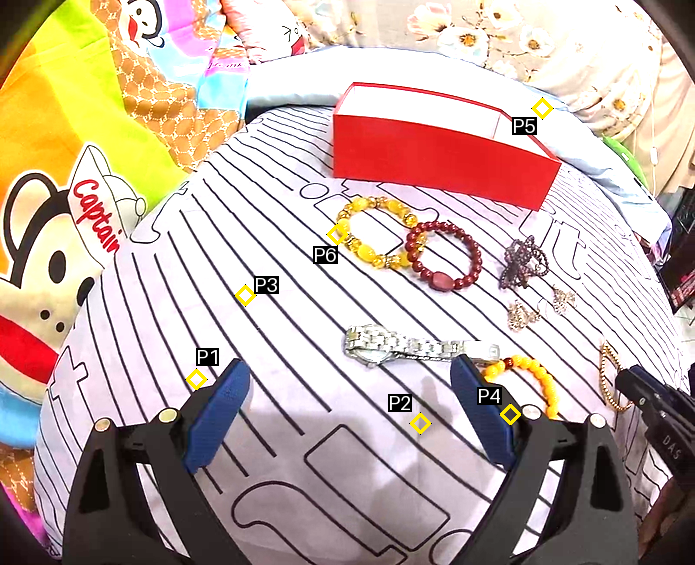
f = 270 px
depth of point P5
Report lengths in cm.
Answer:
63.0 cm
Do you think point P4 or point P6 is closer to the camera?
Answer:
Point P4
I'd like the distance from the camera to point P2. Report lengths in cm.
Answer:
12.0 cm
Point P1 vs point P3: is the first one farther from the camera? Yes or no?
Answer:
No
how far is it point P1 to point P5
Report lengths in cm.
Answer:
118.2 cm
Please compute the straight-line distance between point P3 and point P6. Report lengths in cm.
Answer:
8.0 cm
